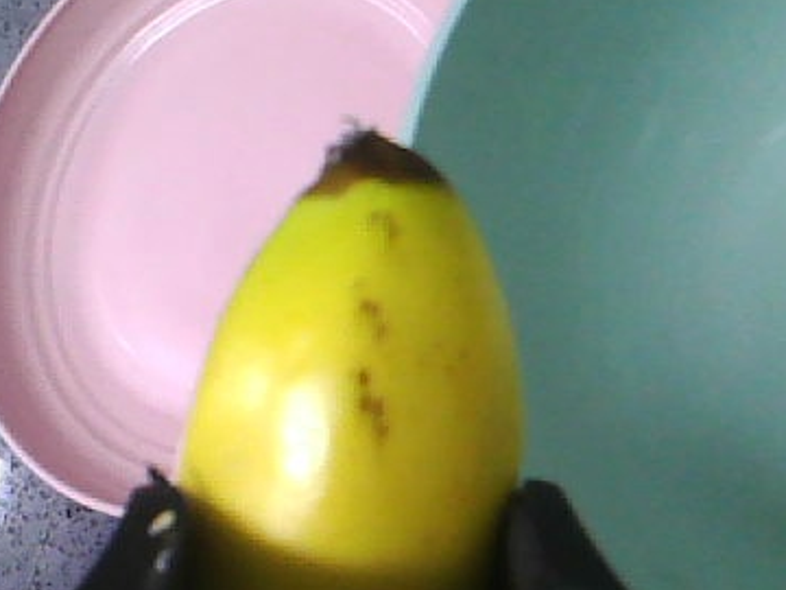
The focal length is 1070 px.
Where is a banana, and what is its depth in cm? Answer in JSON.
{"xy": [356, 420], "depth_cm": 9.8}
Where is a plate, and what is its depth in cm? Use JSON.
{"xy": [177, 97], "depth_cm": 36.0}
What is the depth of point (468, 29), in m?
0.206
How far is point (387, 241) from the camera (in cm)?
10.3
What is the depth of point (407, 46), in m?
0.314
